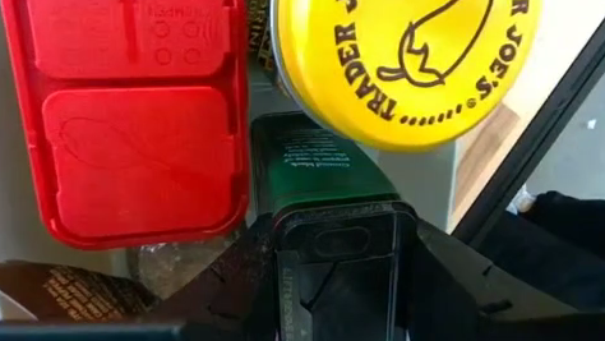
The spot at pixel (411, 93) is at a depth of 7 cm.
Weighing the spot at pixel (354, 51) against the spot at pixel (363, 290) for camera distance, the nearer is the spot at pixel (354, 51).
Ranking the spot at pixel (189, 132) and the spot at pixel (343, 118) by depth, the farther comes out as the spot at pixel (189, 132).
